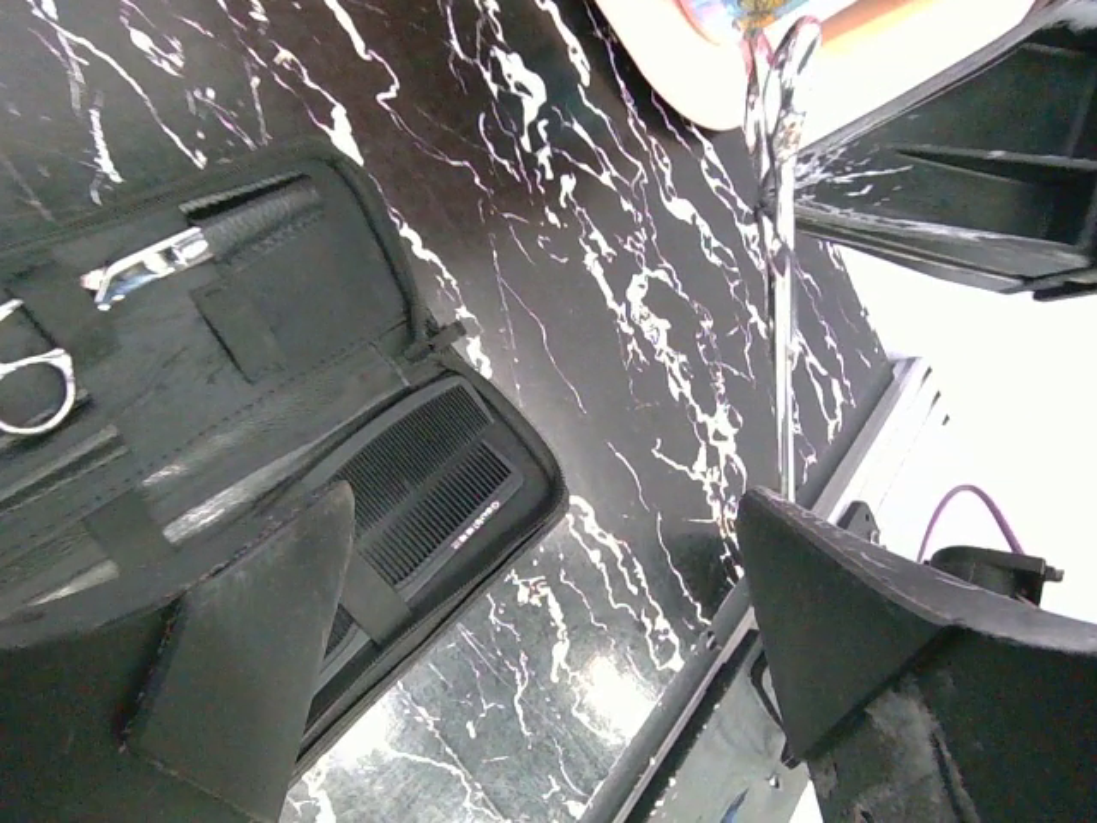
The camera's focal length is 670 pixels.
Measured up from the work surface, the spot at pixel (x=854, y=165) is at 21.0 centimeters.
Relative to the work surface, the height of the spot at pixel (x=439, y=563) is 3.4 centimeters.
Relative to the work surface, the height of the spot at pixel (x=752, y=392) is 0.0 centimeters.
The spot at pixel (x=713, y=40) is 3.5 centimeters above the work surface.
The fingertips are 17.4 centimeters off the work surface.
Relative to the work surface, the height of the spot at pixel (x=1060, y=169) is 24.9 centimeters.
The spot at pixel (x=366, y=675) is 4.0 centimeters above the work surface.
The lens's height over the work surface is 29.4 centimeters.
